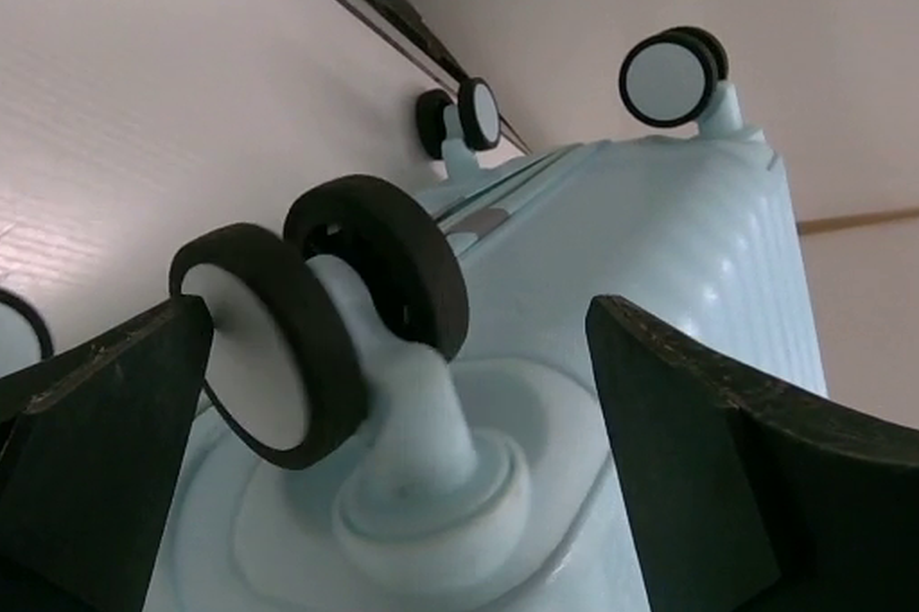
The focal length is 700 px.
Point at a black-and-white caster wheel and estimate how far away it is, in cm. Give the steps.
Pixel: (666, 81)
Opposite edges: (645, 123), (694, 30)
Size in the image = √((694 − 645)² + (123 − 30)²) = 105 px
True size ≈ 5.6 cm
Depth = focal length × true size / size in the image = 700 × 5.6 / 105 = 37.3 cm
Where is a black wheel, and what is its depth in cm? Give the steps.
Pixel: (431, 104)
Opposite edges: (425, 154), (436, 90)
Size in the image = √((436 − 425)² + (154 − 90)²) = 65 px
True size ≈ 4.9 cm
Depth = focal length × true size / size in the image = 700 × 4.9 / 65 = 52.8 cm
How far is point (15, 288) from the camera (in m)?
0.285
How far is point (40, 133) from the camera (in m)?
0.299
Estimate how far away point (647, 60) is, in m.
0.396
